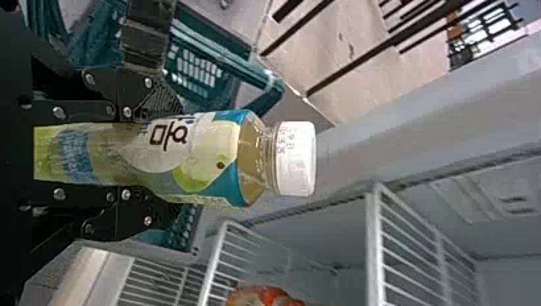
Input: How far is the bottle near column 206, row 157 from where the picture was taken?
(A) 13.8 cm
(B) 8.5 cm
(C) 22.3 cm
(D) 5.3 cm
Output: (A) 13.8 cm
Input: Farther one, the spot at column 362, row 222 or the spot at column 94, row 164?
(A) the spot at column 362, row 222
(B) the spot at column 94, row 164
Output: (A) the spot at column 362, row 222
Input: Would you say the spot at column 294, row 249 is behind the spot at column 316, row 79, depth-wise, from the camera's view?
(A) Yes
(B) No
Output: (B) No
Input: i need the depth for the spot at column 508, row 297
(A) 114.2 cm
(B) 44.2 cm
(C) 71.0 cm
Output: (B) 44.2 cm
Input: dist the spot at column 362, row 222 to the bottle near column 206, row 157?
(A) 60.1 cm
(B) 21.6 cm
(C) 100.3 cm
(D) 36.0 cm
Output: (D) 36.0 cm
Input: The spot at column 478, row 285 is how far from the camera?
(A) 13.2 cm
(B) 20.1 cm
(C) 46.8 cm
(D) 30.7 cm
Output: (C) 46.8 cm
